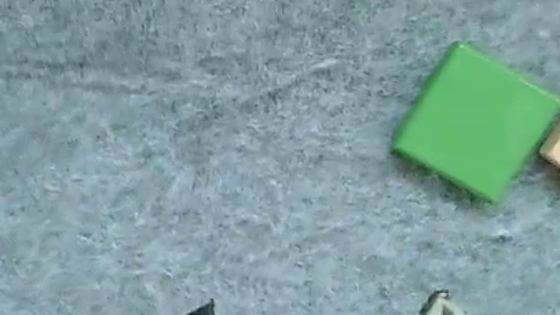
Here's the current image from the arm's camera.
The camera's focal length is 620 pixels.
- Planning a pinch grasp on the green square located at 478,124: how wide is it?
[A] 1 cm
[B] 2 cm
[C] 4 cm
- [C]
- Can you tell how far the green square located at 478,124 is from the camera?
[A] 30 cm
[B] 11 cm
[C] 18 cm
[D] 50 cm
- [C]
